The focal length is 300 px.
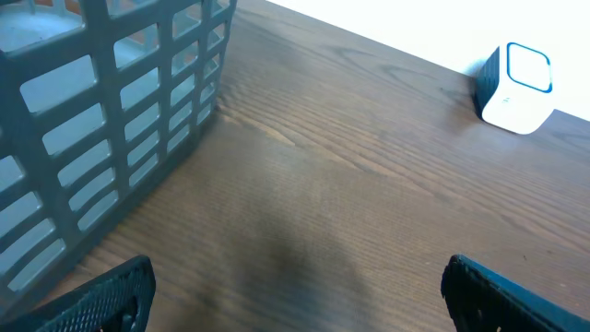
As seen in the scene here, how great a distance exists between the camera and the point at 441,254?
0.276 meters

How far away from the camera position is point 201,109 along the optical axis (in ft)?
0.772

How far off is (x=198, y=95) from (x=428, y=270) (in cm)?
24.0

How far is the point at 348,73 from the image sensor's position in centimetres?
45.4

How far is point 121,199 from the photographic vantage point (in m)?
0.193

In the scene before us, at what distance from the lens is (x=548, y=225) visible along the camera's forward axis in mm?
341

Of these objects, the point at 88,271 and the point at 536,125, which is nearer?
the point at 88,271

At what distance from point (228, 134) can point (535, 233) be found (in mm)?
351

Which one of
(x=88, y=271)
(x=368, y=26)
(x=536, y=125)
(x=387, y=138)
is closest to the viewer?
(x=88, y=271)

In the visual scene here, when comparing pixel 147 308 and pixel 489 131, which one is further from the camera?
pixel 489 131

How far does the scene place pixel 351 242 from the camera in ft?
0.859

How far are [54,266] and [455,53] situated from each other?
62.8 centimetres

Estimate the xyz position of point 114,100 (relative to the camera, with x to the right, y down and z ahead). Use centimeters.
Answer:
(-8.1, -3.0, 13.2)

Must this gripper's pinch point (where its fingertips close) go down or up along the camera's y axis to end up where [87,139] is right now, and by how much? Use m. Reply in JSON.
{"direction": "up", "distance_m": 0.045}

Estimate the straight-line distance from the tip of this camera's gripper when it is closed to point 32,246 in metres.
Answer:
0.129

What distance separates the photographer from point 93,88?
0.117m

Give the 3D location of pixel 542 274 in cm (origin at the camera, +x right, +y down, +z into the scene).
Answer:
(24.1, 10.6, 29.2)

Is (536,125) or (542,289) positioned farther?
(536,125)

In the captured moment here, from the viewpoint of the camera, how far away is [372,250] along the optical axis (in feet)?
0.858

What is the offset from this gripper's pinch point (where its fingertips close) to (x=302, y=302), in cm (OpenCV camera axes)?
(0.5, 6.6, 12.3)

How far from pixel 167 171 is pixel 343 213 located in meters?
0.159

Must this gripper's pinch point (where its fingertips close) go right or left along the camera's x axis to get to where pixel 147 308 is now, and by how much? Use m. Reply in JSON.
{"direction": "left", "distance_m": 0.047}

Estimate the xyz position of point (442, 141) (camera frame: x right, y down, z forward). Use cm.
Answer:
(19.4, -3.4, 39.8)

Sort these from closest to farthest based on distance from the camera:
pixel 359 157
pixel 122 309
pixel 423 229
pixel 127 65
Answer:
pixel 122 309 < pixel 127 65 < pixel 423 229 < pixel 359 157

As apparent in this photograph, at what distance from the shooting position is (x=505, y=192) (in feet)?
1.184

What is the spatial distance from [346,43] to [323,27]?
0.058 m

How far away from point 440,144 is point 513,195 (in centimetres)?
10.5
